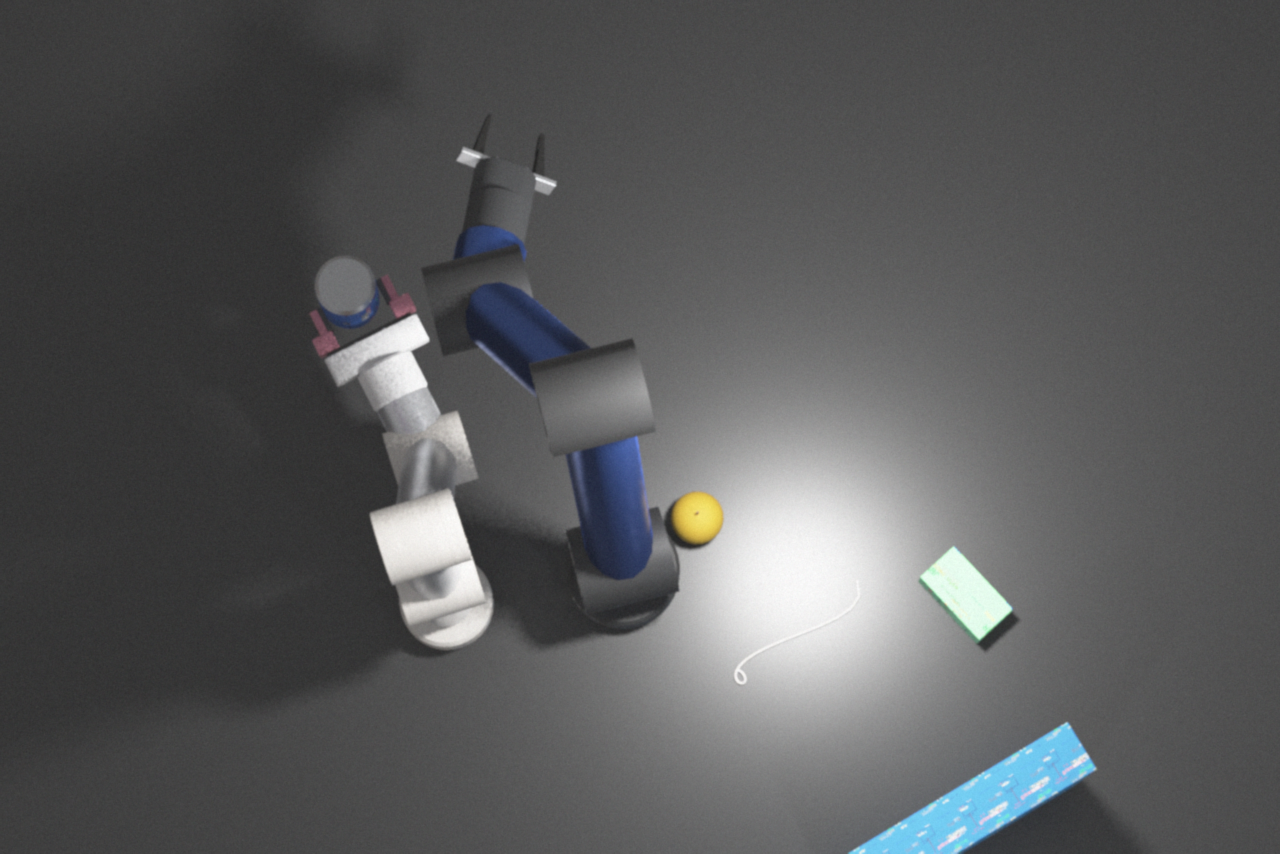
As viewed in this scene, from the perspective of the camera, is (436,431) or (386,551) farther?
(436,431)

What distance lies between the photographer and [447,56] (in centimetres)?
392.7

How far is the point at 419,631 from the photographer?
376.1 cm

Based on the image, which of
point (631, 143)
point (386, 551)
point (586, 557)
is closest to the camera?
point (386, 551)

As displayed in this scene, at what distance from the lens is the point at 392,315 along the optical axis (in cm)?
386.7

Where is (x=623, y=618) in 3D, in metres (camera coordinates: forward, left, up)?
(3.762, 0.018, -0.214)

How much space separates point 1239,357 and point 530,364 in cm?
95.0

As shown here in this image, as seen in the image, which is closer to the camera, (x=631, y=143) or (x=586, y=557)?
(x=586, y=557)

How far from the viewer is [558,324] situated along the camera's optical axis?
11.198 ft

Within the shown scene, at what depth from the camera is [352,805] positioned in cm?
375.8

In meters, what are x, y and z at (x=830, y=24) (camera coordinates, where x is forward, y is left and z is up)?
(3.932, -0.223, 0.471)

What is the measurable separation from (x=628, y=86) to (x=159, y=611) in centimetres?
81.4

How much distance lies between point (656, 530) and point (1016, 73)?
2.350 ft

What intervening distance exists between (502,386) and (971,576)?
1.893ft

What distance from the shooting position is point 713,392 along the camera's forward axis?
3848 millimetres

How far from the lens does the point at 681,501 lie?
377.7cm

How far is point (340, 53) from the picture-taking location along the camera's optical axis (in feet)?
12.89
